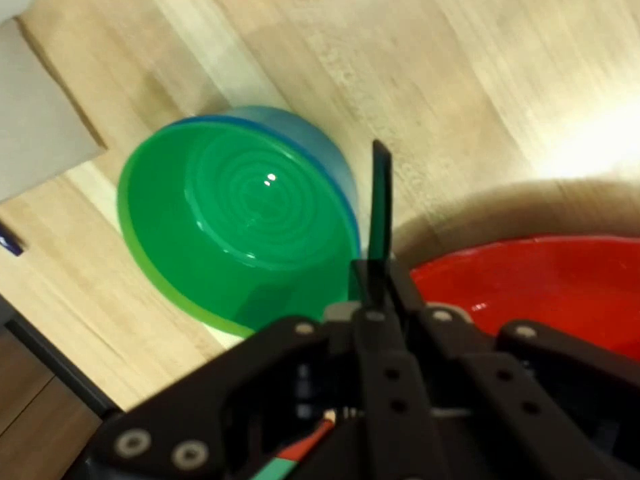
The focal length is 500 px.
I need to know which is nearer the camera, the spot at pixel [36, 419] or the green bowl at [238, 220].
The green bowl at [238, 220] is in front.
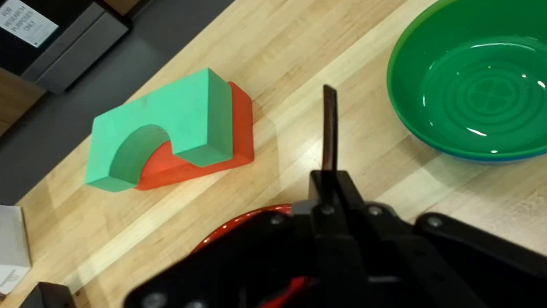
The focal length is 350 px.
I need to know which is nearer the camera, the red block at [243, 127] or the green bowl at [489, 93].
The green bowl is in front.
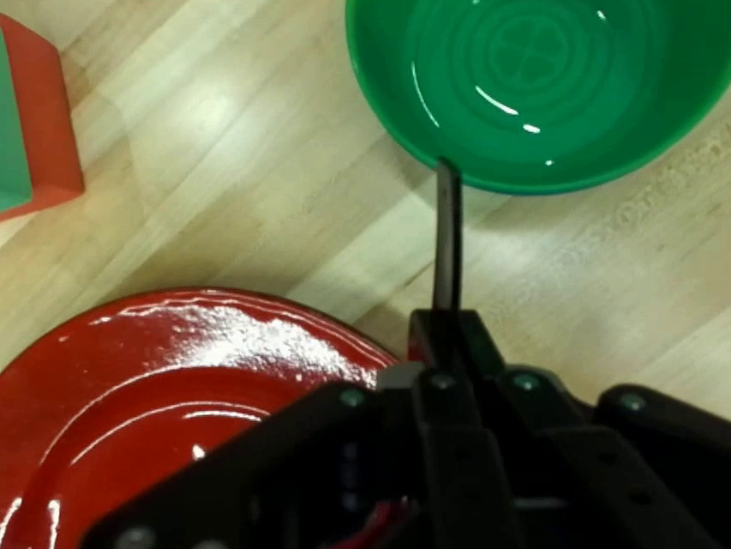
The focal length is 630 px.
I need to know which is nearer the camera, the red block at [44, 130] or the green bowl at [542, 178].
The green bowl is in front.
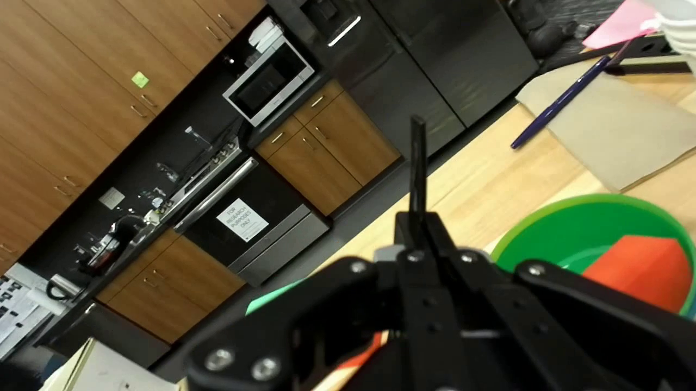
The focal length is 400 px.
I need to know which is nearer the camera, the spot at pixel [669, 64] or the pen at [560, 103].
The spot at pixel [669, 64] is in front.
